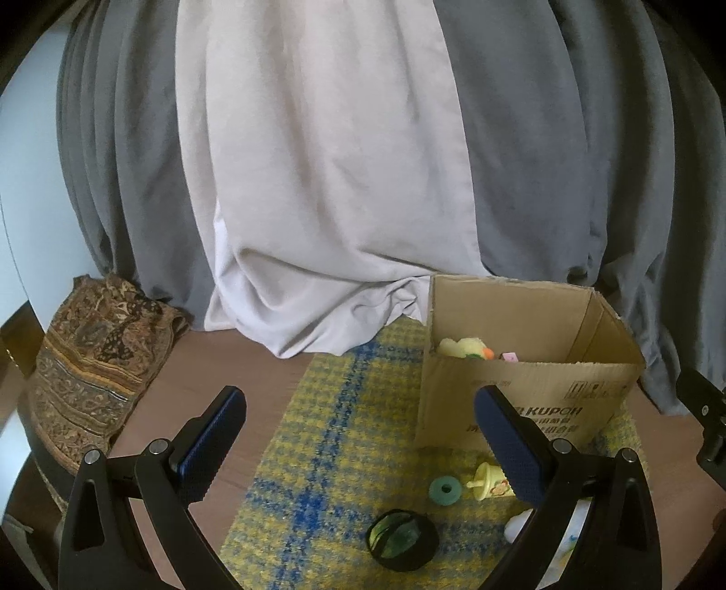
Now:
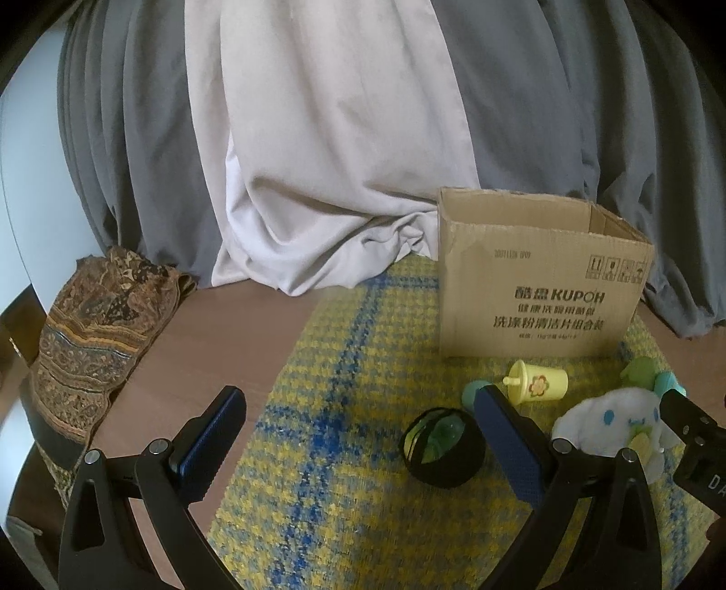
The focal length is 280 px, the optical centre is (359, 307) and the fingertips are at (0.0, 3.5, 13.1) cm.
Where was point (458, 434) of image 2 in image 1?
[413, 539]
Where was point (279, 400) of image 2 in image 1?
[266, 474]
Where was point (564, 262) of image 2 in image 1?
[544, 388]
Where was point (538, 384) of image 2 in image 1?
[500, 487]
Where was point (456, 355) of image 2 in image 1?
[430, 445]
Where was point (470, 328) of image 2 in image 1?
[444, 431]
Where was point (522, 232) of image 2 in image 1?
[503, 367]
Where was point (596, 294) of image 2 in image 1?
[574, 408]
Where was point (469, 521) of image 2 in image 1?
out of view
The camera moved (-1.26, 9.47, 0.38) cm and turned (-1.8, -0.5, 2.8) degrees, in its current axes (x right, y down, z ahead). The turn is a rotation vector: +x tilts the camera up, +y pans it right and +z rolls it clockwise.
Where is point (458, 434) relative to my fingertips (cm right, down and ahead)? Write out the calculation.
In image 1: (413, 539)
Lens distortion: too large to triangulate
Depth by eye ≈ 16.4 cm
Right of the camera ≈ 6.6 cm
Down from the camera ≈ 8.4 cm
From the fingertips = (right, down, depth) - fingertips = (6.6, 8.4, 16.4) - (0.0, 3.5, 13.1) = (6.6, 4.9, 3.3) cm
Between the fingers? no
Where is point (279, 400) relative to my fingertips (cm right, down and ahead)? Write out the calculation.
In image 1: (266, 474)
Lens distortion: too large to triangulate
Depth by eye ≈ 27.9 cm
Right of the camera ≈ -8.5 cm
Down from the camera ≈ 10.0 cm
From the fingertips = (right, down, depth) - fingertips = (-8.5, 10.0, 27.9) - (0.0, 3.5, 13.1) = (-8.5, 6.5, 14.8) cm
Between the fingers? no
